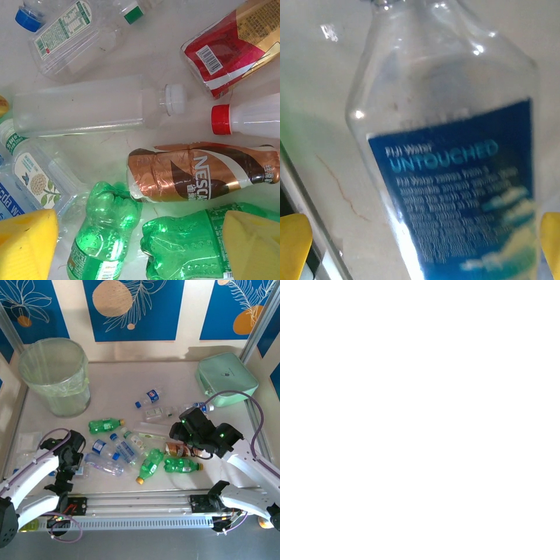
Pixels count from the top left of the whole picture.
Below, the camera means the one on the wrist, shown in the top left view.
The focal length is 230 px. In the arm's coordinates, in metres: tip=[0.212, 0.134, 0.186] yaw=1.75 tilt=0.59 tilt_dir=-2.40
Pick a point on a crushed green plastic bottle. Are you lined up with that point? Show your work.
Crushed green plastic bottle: pixel (185, 247)
Where the gripper would land: (184, 181)
Offset right in the picture ≈ 0.000 m
Offset up in the picture ≈ -0.059 m
Picture right, in the arm's axes = (cos(yaw), sin(yaw)) = (cos(1.75), sin(1.75)) = (-0.178, 0.984)
Picture up, in the arm's axes = (-sin(yaw), cos(yaw)) = (-0.984, -0.178)
Move = offset right × picture right + offset up × picture up = 0.000 × (-0.178, 0.984) + (-0.059) × (-0.984, -0.178) = (0.058, 0.011) m
New position = tip + move = (0.212, 0.134) + (0.058, 0.011) = (0.270, 0.145) m
Distance to move = √(0.058² + 0.011²) = 0.059 m
Lined up (within 0.02 m)? 0.059 ≥ 0.02, so no
